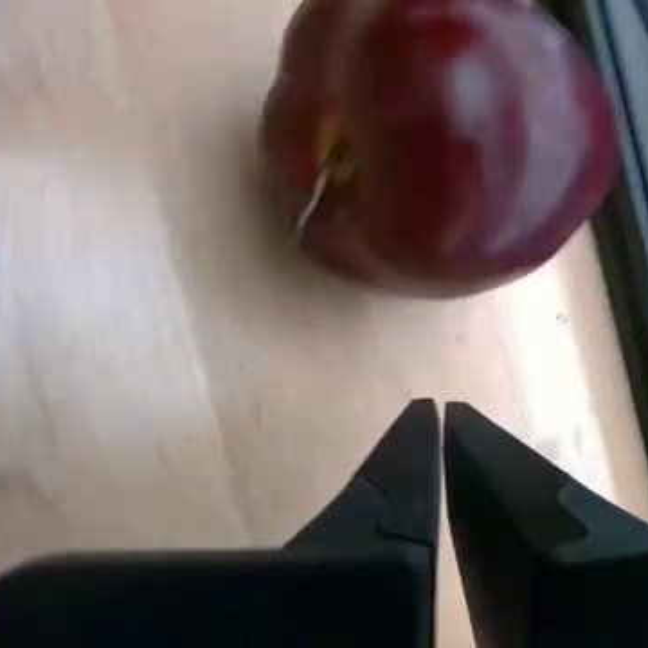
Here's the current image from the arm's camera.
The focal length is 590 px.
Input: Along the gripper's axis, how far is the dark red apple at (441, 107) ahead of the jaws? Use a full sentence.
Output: The fingertips would come level with the dark red apple at (441, 107) after a forward move of 1.9 centimetres.
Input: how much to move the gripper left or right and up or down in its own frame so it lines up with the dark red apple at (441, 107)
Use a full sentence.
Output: To center the dark red apple at (441, 107) on the tool axis, the gripper moves 0.1 centimetres to the left and 5.6 centimetres up.
